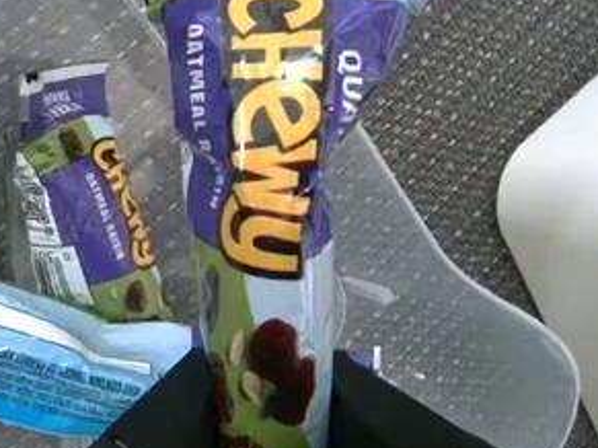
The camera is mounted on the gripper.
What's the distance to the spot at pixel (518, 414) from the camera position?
17.5 centimeters.
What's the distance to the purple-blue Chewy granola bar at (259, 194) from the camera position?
7.5 centimeters.
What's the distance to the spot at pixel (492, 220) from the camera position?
25.8 centimeters.
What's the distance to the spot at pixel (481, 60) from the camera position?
24.3 centimeters.
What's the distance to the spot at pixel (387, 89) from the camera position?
22.5 centimeters.
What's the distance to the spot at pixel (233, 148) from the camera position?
7.5 centimeters.
